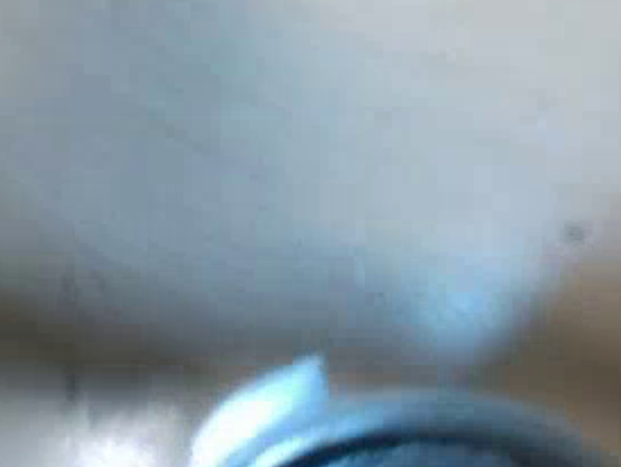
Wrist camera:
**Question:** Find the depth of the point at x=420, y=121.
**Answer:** 10.7 inches

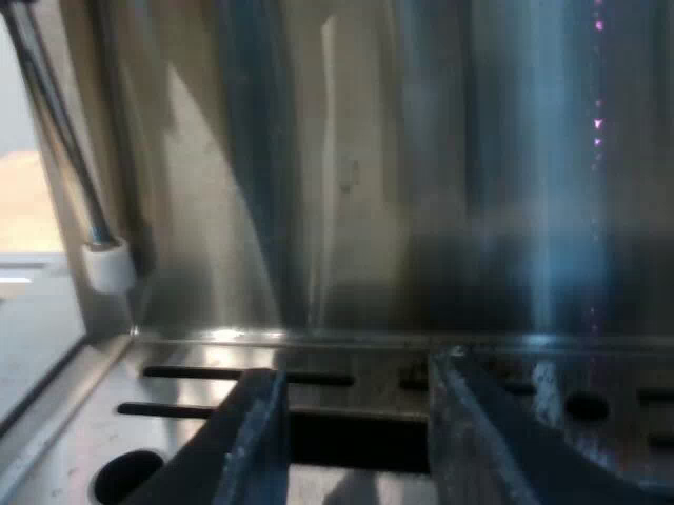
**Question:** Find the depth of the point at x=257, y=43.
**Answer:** 6.6 inches

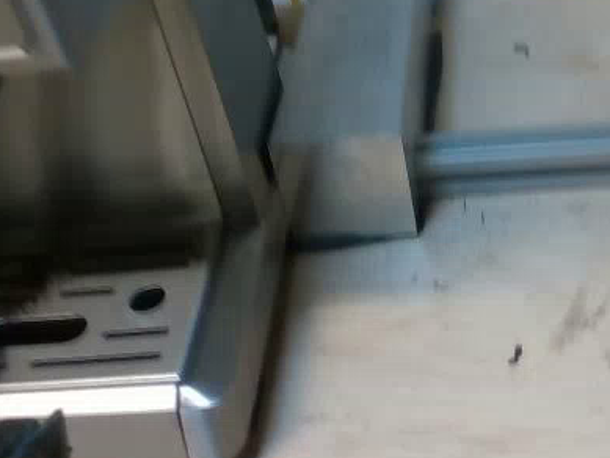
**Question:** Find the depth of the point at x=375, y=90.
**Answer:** 22.2 inches

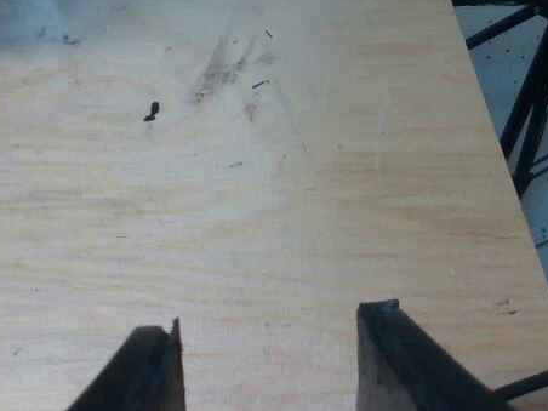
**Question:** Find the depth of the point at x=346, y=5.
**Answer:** 16.2 inches

